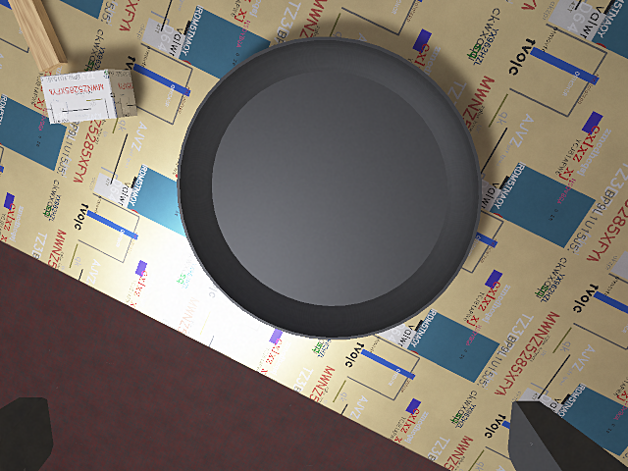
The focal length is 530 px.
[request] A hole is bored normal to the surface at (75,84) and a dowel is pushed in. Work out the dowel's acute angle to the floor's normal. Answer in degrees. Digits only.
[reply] 0
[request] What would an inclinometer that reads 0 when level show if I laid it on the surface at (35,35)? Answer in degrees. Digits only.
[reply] 0
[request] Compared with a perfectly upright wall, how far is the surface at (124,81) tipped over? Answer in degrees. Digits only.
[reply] 0
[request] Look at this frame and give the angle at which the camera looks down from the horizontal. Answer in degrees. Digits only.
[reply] 71
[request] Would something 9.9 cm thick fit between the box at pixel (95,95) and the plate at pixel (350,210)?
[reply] No.
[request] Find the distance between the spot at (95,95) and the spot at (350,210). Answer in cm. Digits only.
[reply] 24.0
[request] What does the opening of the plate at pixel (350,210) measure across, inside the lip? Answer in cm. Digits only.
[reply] 25.9
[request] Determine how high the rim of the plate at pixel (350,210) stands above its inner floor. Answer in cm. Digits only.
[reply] 1.9
